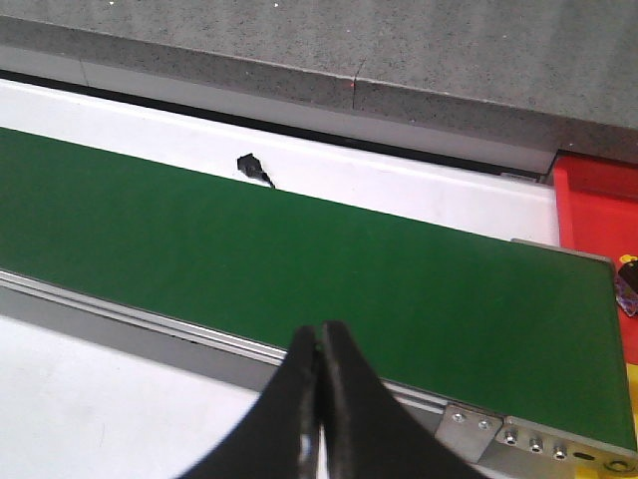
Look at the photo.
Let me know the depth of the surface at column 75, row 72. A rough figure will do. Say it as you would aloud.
six hundred forty-four millimetres

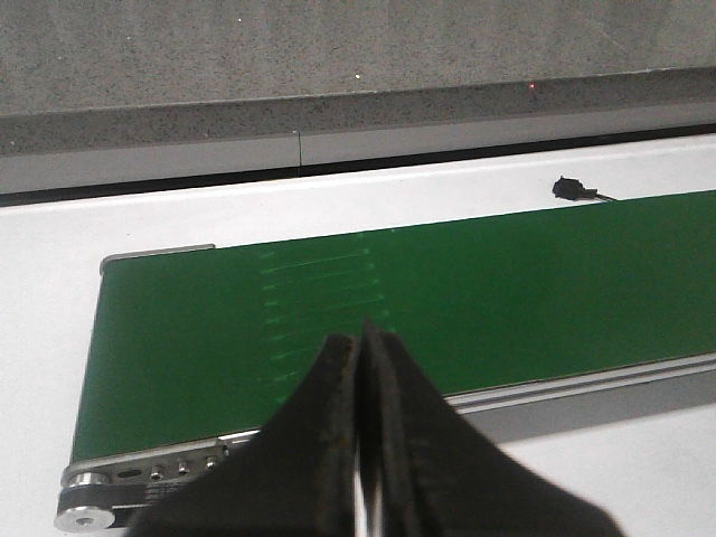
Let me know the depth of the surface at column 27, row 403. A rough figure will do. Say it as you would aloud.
three hundred eighty-four millimetres

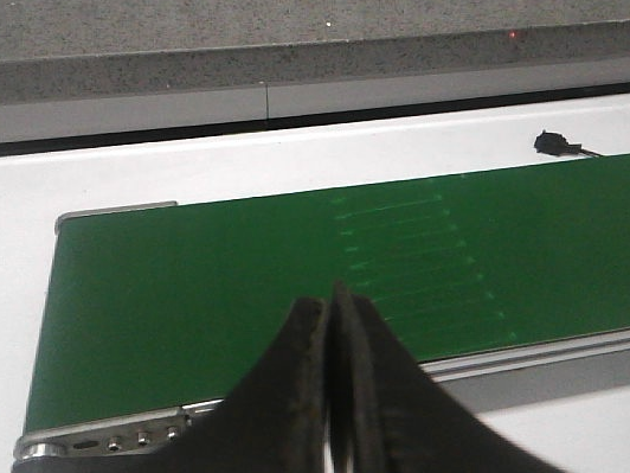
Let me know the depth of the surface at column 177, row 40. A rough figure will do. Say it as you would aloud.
five hundred nine millimetres

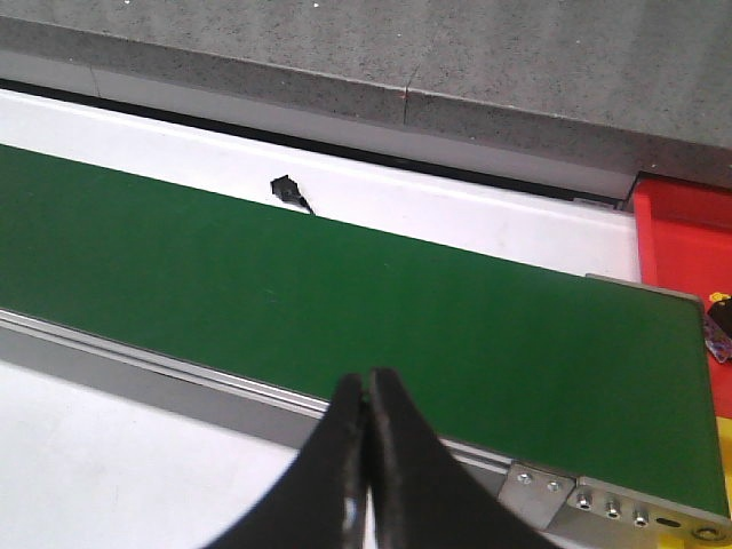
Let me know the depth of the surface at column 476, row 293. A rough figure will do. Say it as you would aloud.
three hundred eighty millimetres

